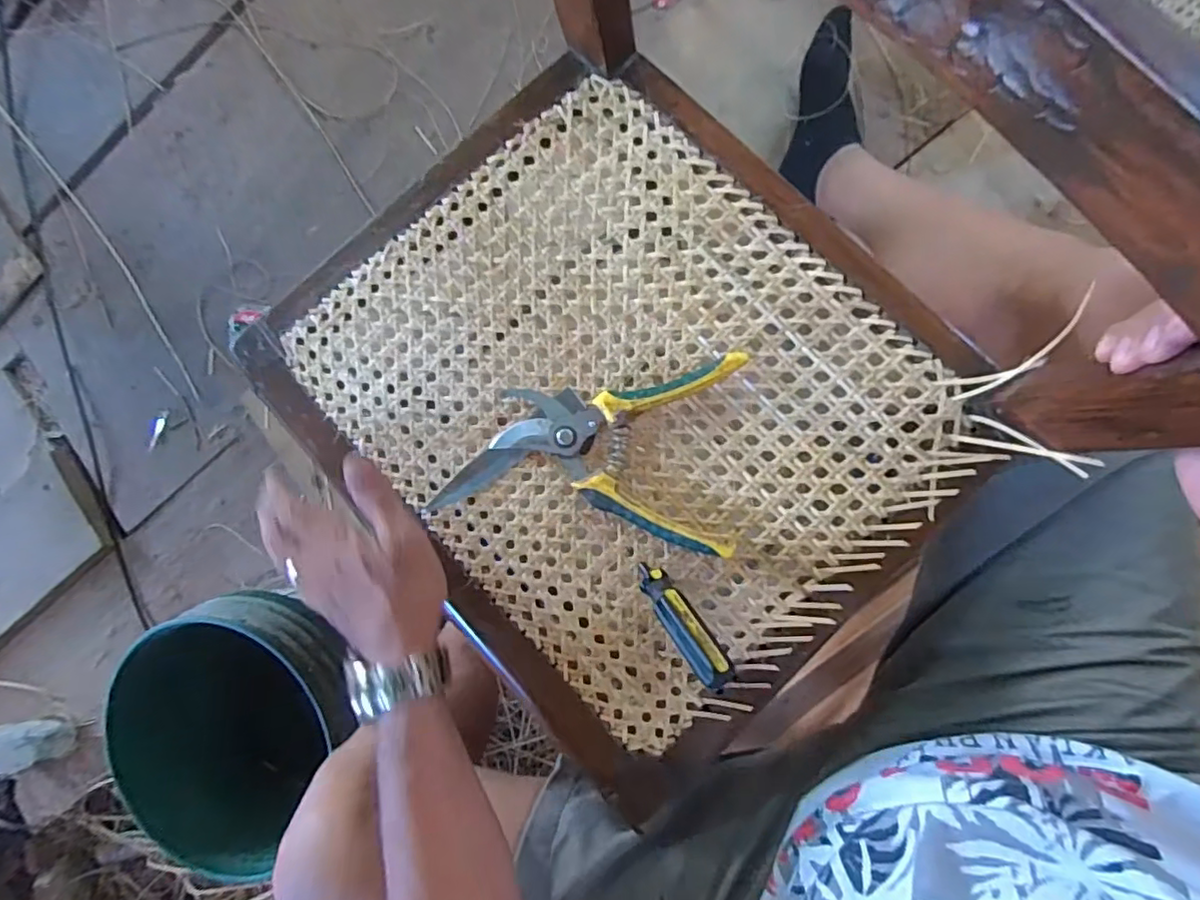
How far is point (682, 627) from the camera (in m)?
0.381
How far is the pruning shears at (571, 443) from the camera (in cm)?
42.5
